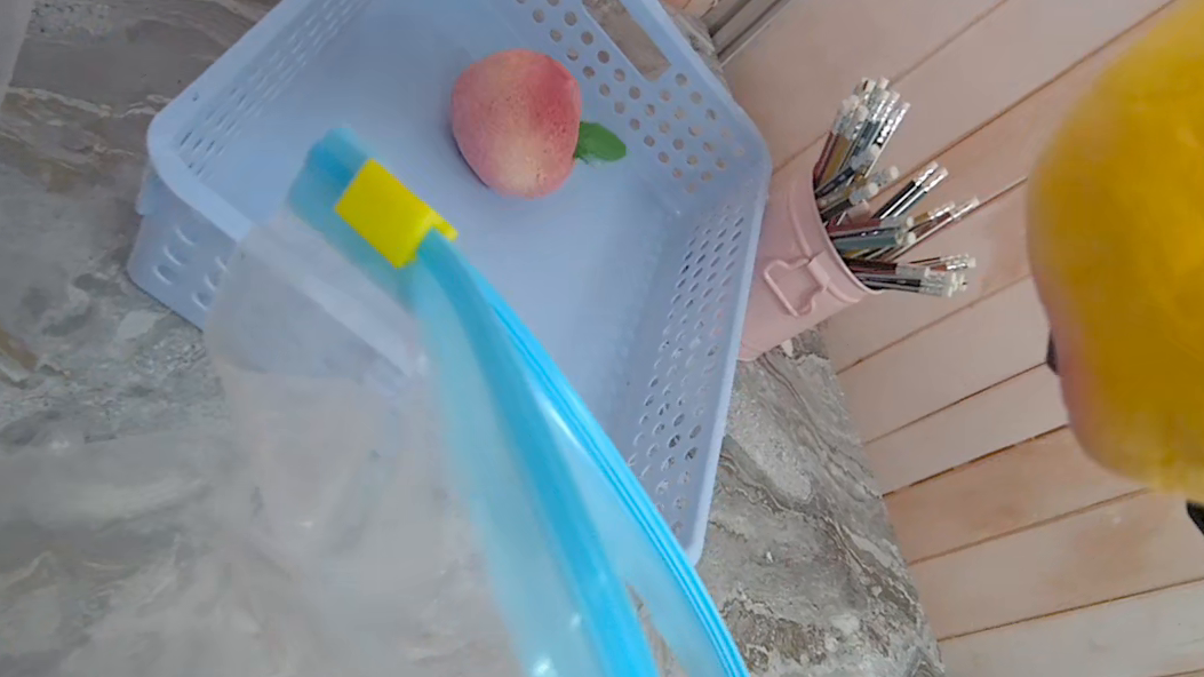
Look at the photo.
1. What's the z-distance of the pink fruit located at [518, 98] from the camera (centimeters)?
41.2 cm.
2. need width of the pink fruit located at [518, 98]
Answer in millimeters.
70 mm.
